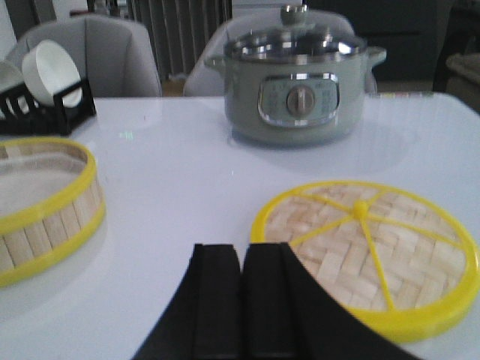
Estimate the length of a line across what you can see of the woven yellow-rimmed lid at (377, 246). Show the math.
True size ≈ 21.4 cm
Edges: (296, 187), (466, 312)
Size in the image = √((466 - 296)² + (312 - 187)²) = 211 px
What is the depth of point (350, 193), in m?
0.422
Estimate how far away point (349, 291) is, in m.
0.306
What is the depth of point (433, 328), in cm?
28.8
